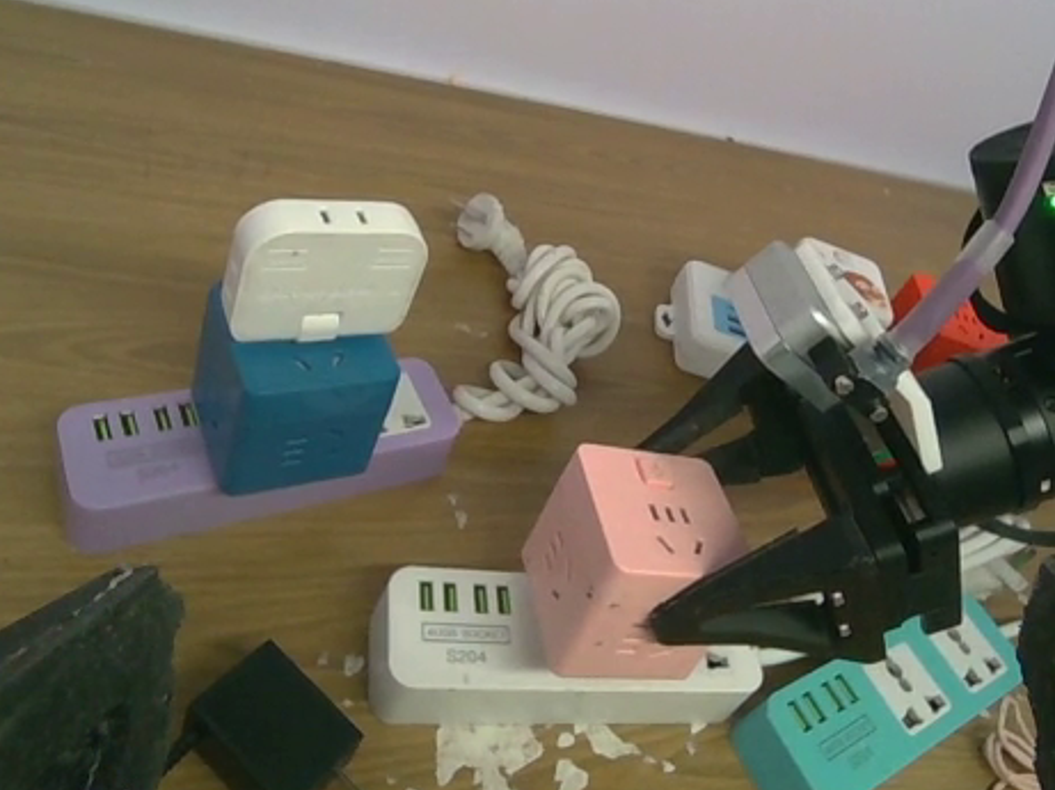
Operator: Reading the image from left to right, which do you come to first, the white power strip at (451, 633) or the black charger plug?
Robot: The black charger plug
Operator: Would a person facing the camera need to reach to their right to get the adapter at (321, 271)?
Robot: Yes
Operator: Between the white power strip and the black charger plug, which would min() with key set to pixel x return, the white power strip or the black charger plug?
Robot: The black charger plug
